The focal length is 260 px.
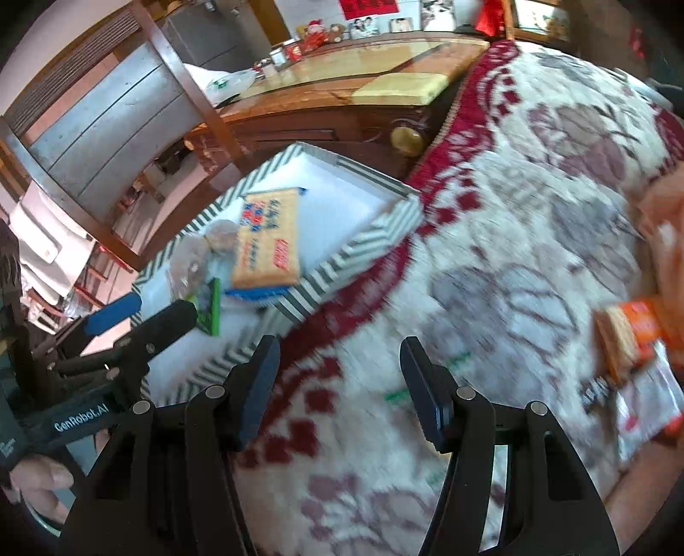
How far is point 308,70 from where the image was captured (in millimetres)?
780

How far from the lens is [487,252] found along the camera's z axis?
205 millimetres

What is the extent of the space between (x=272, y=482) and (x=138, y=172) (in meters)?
0.538

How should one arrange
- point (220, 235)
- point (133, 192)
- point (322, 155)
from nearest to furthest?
point (220, 235), point (322, 155), point (133, 192)

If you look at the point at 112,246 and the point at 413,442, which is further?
the point at 112,246

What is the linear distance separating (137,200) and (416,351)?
3.039 metres

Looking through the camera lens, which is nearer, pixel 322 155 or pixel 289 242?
pixel 289 242

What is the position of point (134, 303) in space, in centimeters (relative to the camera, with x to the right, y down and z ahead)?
(-17.0, 1.9, 17.2)

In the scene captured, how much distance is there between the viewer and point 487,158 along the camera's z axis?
26.8 cm

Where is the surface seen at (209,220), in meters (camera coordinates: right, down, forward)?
(-0.180, -0.084, 0.330)

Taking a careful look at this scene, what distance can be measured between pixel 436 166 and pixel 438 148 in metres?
0.049

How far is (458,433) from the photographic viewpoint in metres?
0.063

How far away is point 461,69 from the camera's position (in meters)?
0.462

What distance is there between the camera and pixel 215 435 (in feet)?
0.186

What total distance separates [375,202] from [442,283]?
0.111m

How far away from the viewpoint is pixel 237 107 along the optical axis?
31.40 inches

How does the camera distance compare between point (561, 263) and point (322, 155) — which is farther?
point (322, 155)

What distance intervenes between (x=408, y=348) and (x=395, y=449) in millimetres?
100

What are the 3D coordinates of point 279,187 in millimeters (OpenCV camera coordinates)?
(-80, -126, 339)

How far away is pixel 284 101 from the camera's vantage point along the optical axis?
0.591m

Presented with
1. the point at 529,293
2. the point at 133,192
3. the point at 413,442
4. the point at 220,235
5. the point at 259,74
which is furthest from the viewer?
the point at 133,192

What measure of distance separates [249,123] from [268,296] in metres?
0.816

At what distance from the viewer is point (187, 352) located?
0.241 m
